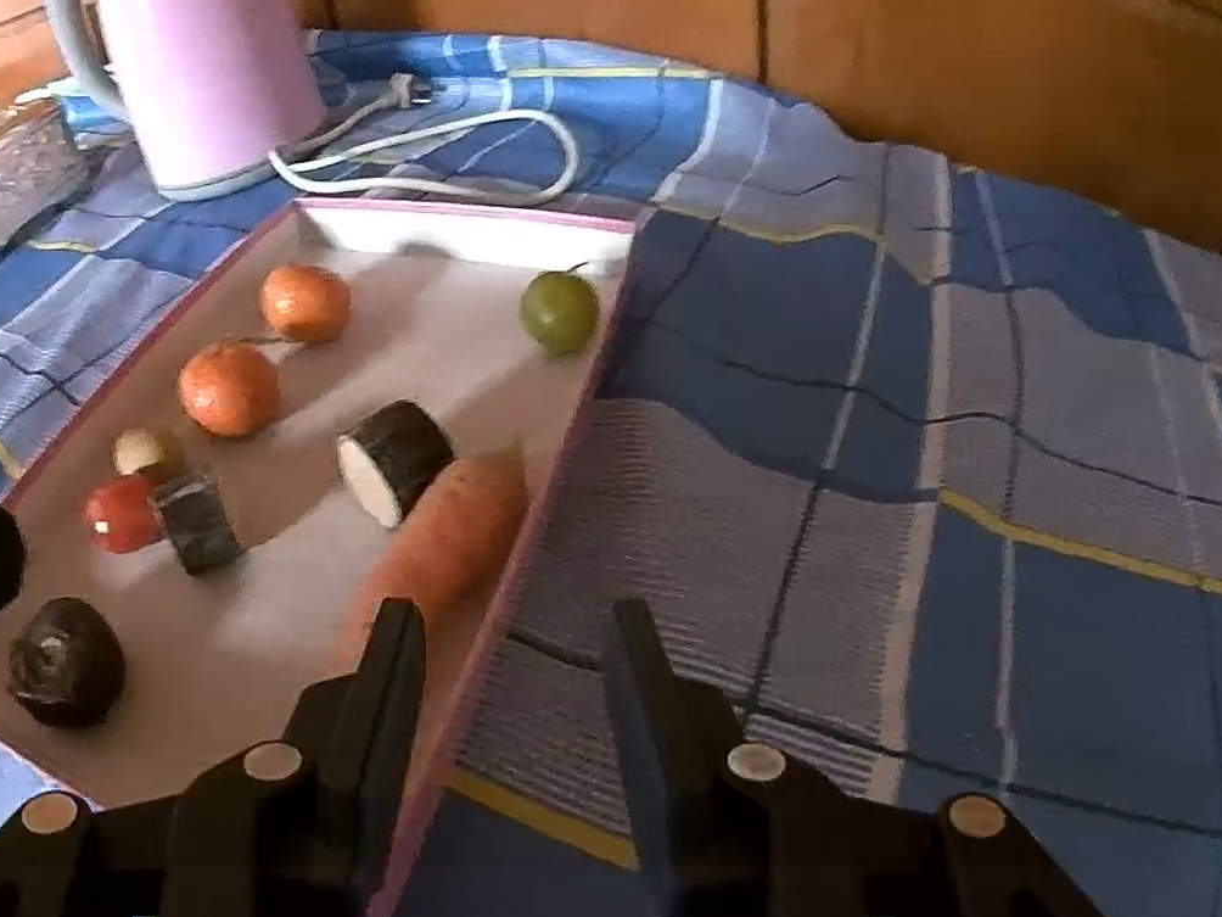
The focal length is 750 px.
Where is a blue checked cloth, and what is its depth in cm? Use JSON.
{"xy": [991, 485], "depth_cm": 23.9}
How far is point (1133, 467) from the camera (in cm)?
23.5
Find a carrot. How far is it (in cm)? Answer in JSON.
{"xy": [457, 540], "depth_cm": 21.4}
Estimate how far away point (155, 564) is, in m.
0.244
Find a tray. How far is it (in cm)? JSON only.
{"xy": [220, 649], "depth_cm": 21.7}
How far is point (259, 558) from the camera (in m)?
0.244
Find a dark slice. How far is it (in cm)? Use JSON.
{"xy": [396, 452], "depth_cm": 23.2}
